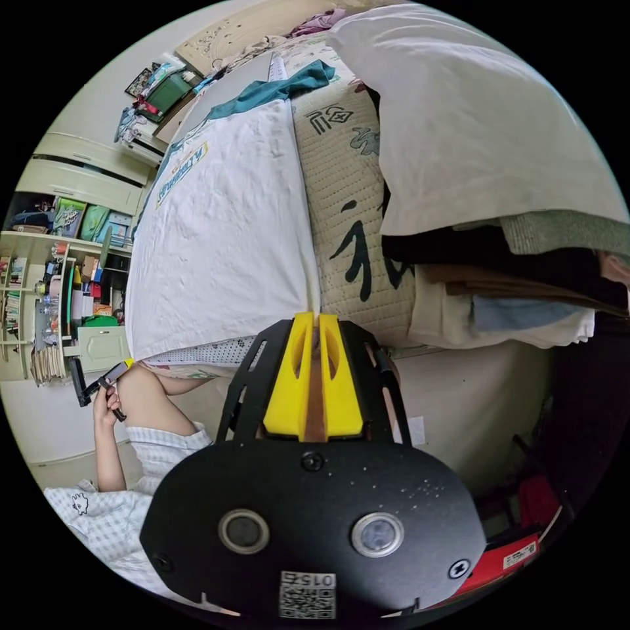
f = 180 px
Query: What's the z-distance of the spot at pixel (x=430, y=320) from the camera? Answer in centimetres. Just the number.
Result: 17.1
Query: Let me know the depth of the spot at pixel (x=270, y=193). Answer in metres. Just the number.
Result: 0.220
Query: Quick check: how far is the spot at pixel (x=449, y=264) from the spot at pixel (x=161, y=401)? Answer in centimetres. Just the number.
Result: 72.8
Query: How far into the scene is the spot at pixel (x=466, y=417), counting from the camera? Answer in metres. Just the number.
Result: 0.588
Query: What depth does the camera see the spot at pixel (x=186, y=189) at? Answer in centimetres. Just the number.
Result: 31.0
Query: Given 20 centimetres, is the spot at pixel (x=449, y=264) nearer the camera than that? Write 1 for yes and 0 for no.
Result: 1
